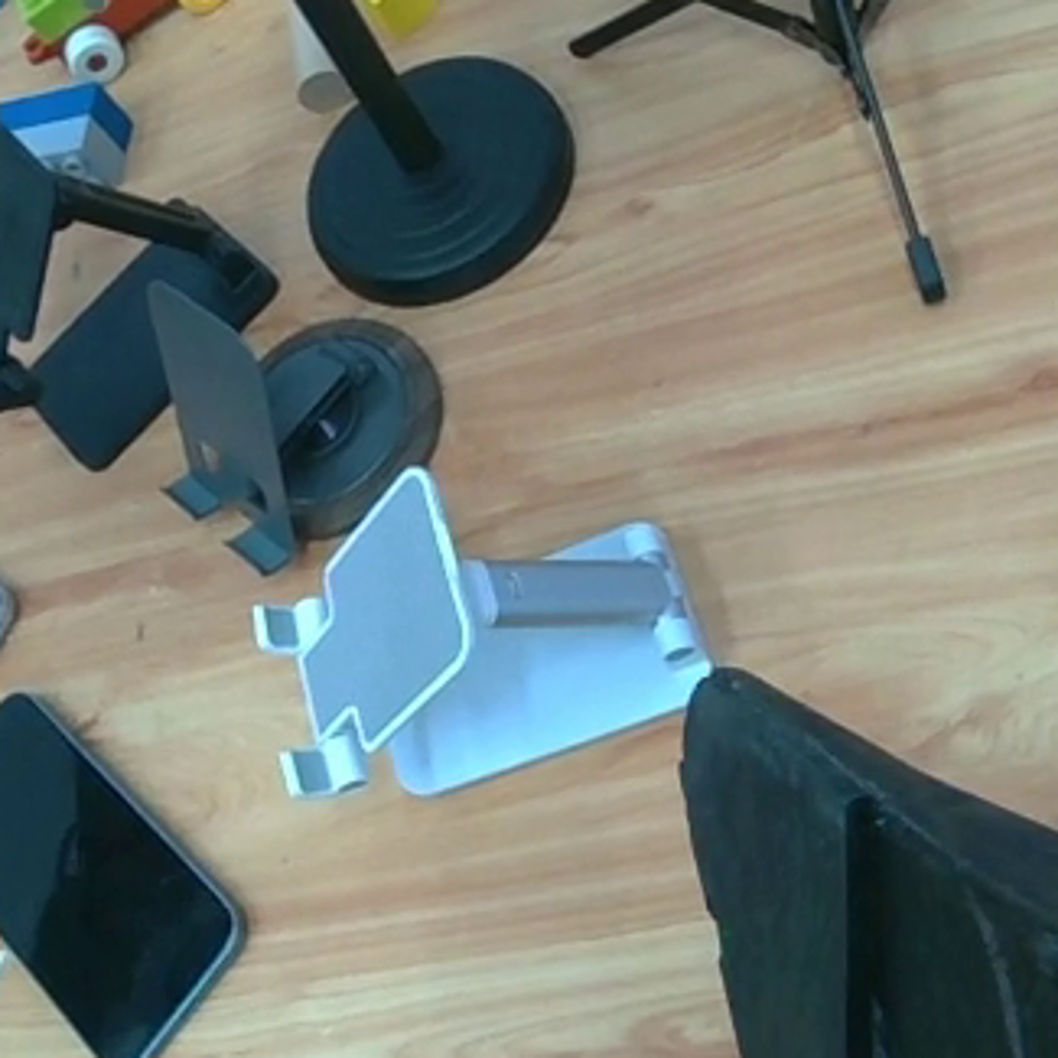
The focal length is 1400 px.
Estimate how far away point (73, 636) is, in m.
0.56
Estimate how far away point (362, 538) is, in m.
0.43
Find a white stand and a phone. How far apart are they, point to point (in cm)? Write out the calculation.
White stand: at (548, 659), depth ≈ 46.2 cm
Phone: at (115, 919), depth ≈ 49.5 cm
Offset across the image ≈ 17.7 cm
Depth offset = 49.5 - 46.2 = 3.3 cm
Distance = sqrt(offset across the image^2 + depth offset^2) = sqrt(17.7^2 + 3.3^2) = 18.0 cm
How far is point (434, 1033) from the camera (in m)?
0.44
